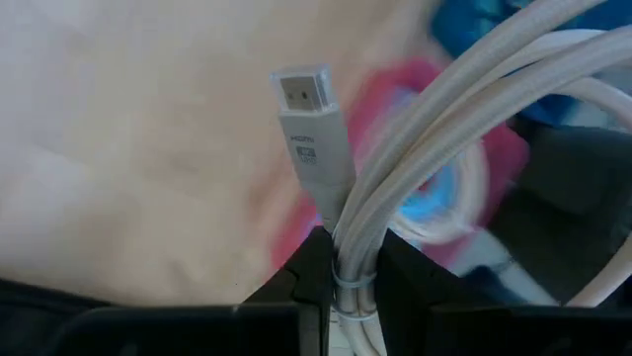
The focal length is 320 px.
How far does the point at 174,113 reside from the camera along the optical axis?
270 mm

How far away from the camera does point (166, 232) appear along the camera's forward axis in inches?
12.14

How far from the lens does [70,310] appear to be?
267 millimetres

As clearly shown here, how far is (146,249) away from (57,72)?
0.166 metres

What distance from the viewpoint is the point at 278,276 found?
0.070 m

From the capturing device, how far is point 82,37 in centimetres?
23.0

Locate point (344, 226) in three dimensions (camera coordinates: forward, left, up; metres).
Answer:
(0.090, -0.007, -0.013)

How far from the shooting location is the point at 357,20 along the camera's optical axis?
29.1 centimetres

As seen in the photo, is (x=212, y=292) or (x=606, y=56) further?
(x=212, y=292)

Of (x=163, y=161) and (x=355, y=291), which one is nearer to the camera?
(x=355, y=291)

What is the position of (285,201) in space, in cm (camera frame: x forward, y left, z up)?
(33.9, 3.5, -2.1)

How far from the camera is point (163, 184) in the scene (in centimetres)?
29.0

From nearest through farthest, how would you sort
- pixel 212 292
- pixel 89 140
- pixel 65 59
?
1. pixel 65 59
2. pixel 89 140
3. pixel 212 292

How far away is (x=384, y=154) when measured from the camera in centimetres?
8.2

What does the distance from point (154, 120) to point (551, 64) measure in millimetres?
275

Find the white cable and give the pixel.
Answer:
(348, 259)

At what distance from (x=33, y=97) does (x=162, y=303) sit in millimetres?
220

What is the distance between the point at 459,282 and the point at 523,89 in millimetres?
44
